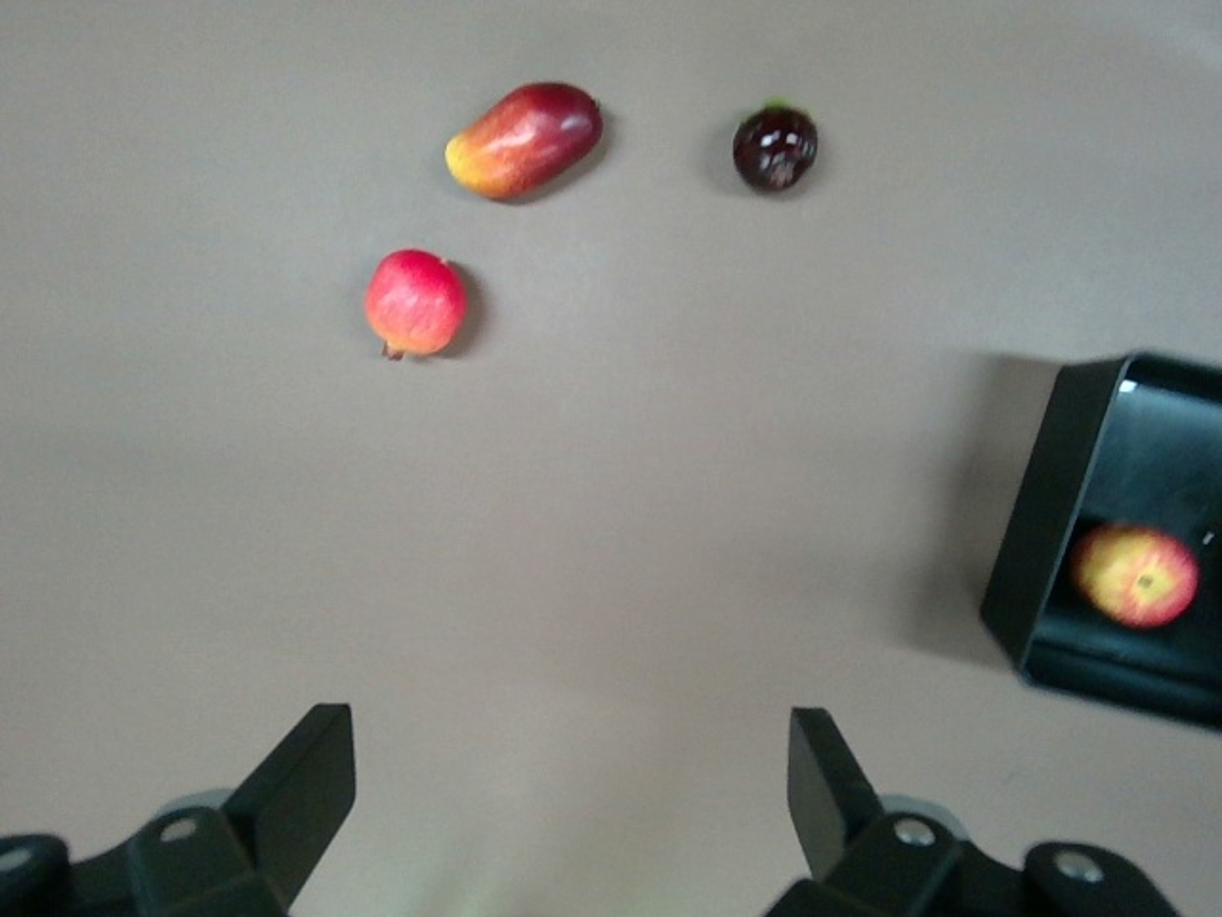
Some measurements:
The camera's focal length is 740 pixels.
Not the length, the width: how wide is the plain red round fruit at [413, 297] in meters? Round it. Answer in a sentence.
For the plain red round fruit at [413, 297], the width is 0.07m.

